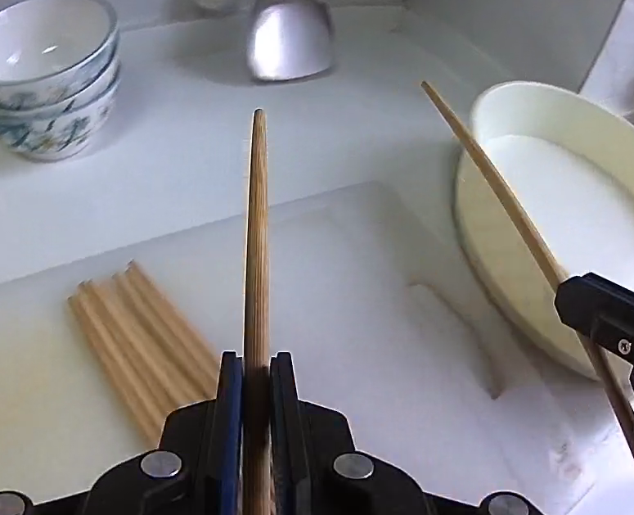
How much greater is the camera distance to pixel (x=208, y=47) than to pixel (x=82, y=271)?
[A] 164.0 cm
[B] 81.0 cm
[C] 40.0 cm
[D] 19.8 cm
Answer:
[D] 19.8 cm
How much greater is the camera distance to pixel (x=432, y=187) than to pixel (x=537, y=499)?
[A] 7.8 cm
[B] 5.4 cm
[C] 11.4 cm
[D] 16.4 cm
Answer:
[D] 16.4 cm
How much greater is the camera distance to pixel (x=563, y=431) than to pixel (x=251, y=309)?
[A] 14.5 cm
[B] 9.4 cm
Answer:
[A] 14.5 cm
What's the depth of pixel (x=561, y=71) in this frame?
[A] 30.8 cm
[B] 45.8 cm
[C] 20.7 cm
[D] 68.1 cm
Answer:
[B] 45.8 cm
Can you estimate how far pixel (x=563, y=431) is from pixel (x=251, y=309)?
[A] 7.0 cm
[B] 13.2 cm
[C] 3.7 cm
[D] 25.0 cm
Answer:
[D] 25.0 cm
